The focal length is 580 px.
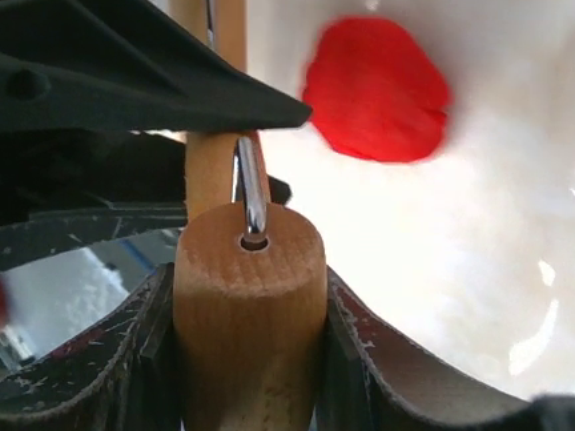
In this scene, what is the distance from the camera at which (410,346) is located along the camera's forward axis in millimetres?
95

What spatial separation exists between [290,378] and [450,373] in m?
0.037

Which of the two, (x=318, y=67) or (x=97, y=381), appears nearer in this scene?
(x=97, y=381)

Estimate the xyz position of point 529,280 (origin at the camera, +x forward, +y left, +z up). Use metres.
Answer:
(0.228, -0.093, -0.025)

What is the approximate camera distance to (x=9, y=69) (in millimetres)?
127

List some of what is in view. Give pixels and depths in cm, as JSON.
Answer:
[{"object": "dough", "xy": [376, 91], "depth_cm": 22.2}]

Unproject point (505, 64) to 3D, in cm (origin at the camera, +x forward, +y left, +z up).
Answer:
(19.9, -7.5, 5.2)

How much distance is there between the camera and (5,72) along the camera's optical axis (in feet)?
0.414

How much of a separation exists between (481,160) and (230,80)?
0.345 feet

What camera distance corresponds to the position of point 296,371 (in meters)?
0.111

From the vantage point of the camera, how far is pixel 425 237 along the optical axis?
255mm

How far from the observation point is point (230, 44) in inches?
7.11

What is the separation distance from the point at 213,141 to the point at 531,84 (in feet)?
0.364

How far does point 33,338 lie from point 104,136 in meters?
0.743

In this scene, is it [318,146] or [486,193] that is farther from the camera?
[318,146]

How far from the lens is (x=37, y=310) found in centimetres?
75.8

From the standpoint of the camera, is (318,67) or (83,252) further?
(83,252)

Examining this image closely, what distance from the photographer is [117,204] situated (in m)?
0.167
